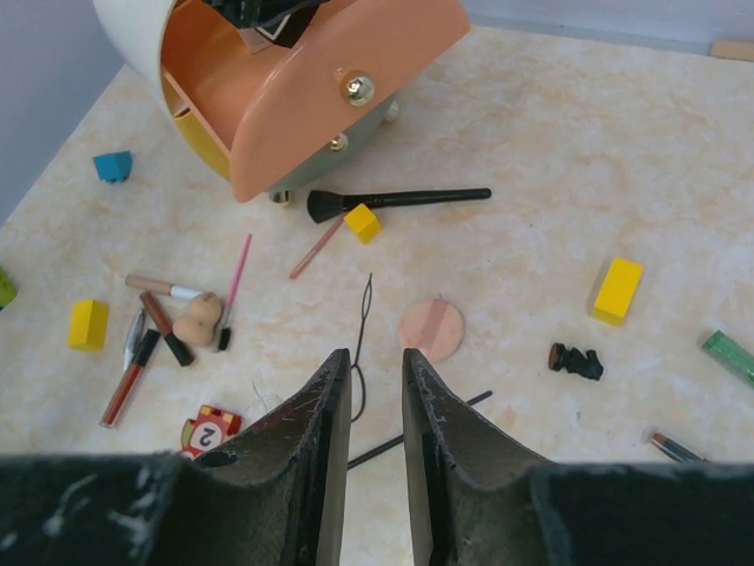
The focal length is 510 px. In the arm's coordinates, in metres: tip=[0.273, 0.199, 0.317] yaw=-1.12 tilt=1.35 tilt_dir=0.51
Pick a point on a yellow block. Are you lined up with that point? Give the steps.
Yellow block: at (623, 274)
Spot straight below the gripper: (466, 479)
Gap right in the picture ≈ 0.143 m
Gap up in the picture ≈ 0.154 m
Picture right, in the arm's axes = (cos(yaw), sin(yaw)) = (cos(-1.12), sin(-1.12)) = (0.436, -0.900)
Picture up, in the arm's axes = (-sin(yaw), cos(yaw)) = (0.900, 0.436)
Move = gap right × picture right + gap up × picture up = 0.143 × (0.436, -0.900) + 0.154 × (0.900, 0.436) = (0.201, -0.062) m
Target = tip + move = (0.273, 0.199) + (0.201, -0.062) = (0.474, 0.137) m
Length of the move = √(0.201² + (-0.062)²) = 0.210 m
Lined up (within 0.02 m)? 0.210 ≥ 0.02, so no
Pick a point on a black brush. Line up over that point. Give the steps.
Black brush: at (325, 203)
Spot straight below the gripper: (466, 479)
Gap right in the picture ≈ -0.127 m
Gap up in the picture ≈ 0.270 m
Picture right, in the arm's axes = (cos(yaw), sin(yaw)) = (cos(-1.12), sin(-1.12)) = (0.436, -0.900)
Picture up, in the arm's axes = (-sin(yaw), cos(yaw)) = (0.900, 0.436)
Move = gap right × picture right + gap up × picture up = -0.127 × (0.436, -0.900) + 0.270 × (0.900, 0.436) = (0.188, 0.232) m
Target = tip + move = (0.273, 0.199) + (0.188, 0.232) = (0.461, 0.431) m
Length of the move = √(0.188² + 0.232²) = 0.299 m
Lined up already (within 0.02 m)? 0.299 ≥ 0.02, so no
